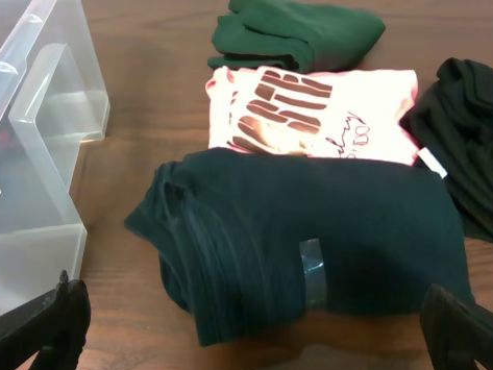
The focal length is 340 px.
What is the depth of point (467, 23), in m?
0.45
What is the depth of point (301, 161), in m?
0.24
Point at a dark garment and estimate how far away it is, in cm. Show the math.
Location: (228, 213)
Opposite edges: (160, 254), (453, 208)
Size in pixels = sqrt((453 - 160)^2 + (254 - 208)^2) = 297 px
Actual size ≈ 18.6 cm
Depth = focal length * actual size / size in pixels = 340 * 18.6 / 297 = 21.3 cm
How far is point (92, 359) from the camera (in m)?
0.20
